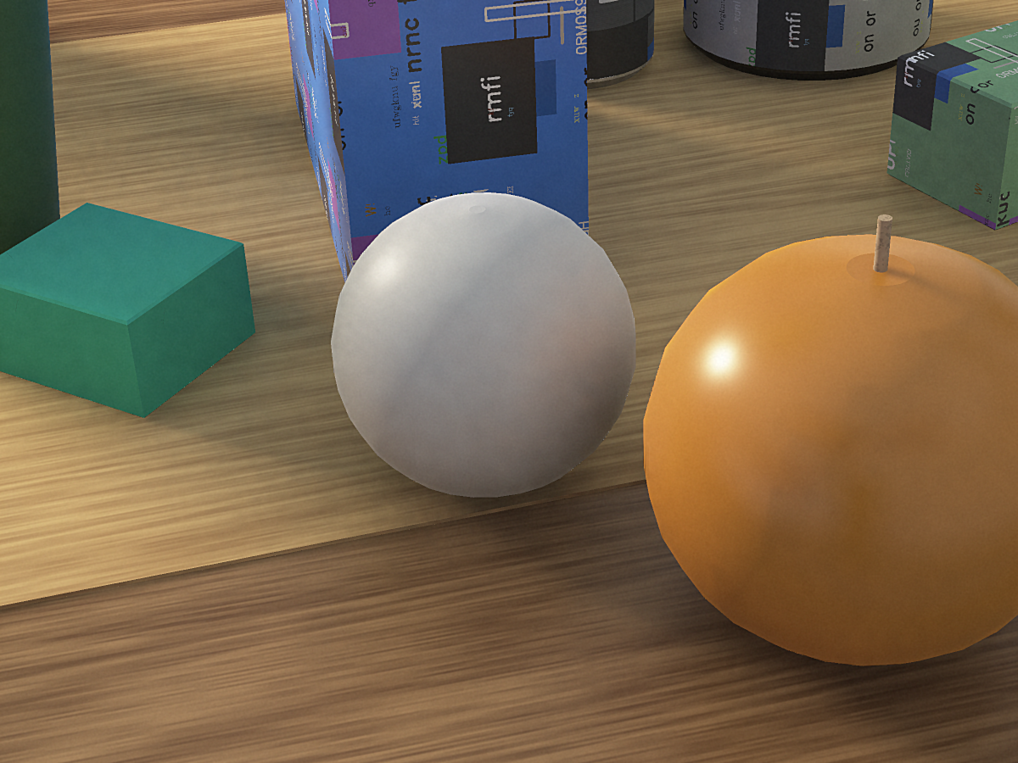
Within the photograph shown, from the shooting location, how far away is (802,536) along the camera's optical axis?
28.9 cm

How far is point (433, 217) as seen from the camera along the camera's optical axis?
35.1 centimetres

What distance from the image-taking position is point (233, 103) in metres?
0.57

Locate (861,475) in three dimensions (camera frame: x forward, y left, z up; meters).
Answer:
(0.284, -0.059, -0.016)

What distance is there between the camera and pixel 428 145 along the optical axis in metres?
0.41

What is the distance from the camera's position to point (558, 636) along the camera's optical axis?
340 millimetres

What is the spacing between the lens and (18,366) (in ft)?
1.39

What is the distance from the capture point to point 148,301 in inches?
15.82

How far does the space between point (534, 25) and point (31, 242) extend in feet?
0.45

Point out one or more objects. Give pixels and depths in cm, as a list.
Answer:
- block (120, 307): 40.0 cm

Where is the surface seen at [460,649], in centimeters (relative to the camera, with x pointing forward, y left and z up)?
(33.7, 1.0, -5.3)

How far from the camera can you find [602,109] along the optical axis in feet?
1.81

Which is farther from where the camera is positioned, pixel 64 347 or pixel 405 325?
pixel 64 347

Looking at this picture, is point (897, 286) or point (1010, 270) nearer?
point (897, 286)

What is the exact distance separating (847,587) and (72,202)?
301mm

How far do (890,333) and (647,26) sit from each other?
29.7cm

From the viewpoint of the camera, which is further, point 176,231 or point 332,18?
point 176,231

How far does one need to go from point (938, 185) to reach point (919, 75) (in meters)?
0.03
